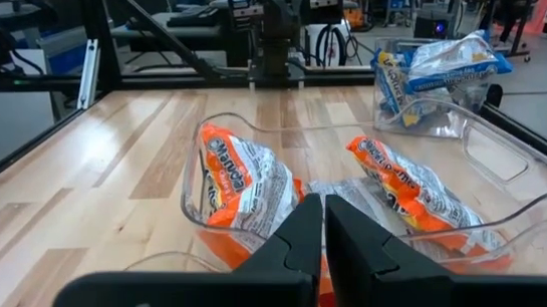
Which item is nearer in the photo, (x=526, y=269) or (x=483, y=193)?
(x=526, y=269)

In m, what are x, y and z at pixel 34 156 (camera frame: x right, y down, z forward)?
(-0.332, 0.003, 0.473)

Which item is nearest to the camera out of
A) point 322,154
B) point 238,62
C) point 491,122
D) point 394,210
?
point 394,210

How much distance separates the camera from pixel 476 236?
9.09 inches

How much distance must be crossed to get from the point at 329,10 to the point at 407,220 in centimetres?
44.4

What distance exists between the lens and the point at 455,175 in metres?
0.400

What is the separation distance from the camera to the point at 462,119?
47.7 cm

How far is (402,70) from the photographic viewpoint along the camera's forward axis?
49.5cm

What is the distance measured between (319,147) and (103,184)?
0.933 ft

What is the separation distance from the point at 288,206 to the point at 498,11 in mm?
5267

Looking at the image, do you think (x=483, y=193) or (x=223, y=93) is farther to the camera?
(x=223, y=93)

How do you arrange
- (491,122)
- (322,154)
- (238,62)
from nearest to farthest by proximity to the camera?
(322,154)
(491,122)
(238,62)

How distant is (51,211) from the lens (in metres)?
0.356

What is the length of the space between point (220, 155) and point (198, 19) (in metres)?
1.078

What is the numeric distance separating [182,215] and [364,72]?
609mm

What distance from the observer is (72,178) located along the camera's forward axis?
417 mm

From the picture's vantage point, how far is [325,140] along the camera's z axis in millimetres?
496

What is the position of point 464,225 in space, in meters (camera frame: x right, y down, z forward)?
(0.146, 0.055, 0.239)

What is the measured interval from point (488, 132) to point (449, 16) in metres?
4.547

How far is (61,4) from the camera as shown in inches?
121.88

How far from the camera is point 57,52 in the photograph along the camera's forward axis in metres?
3.006

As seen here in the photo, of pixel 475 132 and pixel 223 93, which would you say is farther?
pixel 223 93

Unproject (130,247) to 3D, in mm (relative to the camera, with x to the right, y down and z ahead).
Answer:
(-129, 85, 303)
